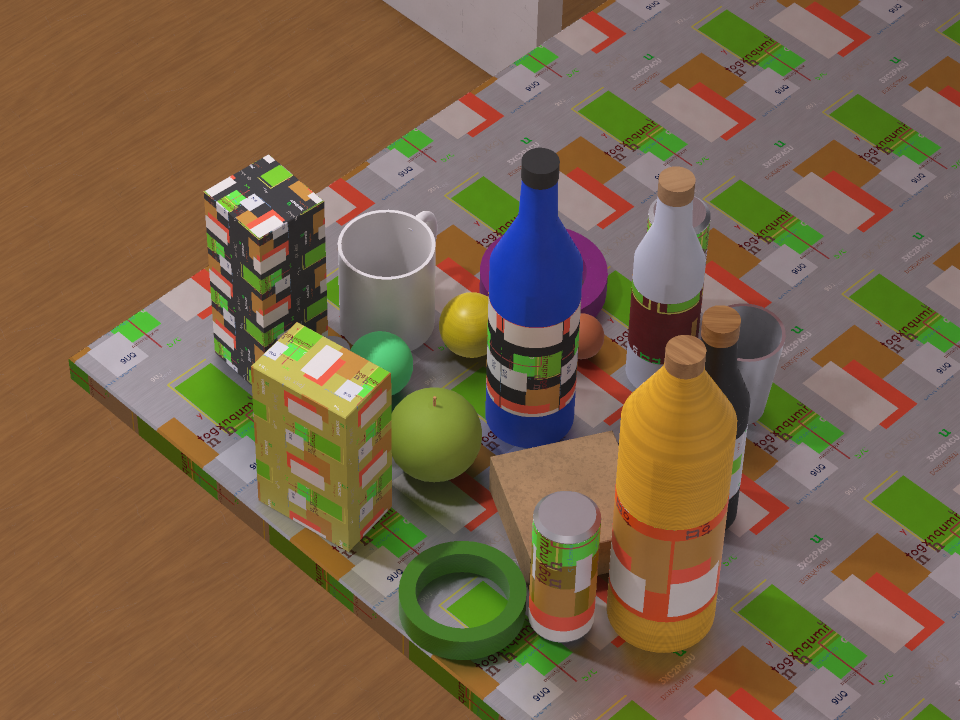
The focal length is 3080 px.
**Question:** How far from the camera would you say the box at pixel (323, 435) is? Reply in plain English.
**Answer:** Close to 2.44 metres.

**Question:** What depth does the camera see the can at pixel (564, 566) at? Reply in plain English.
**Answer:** Approximately 2.40 metres.

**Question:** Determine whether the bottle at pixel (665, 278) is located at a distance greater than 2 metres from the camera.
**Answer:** Yes

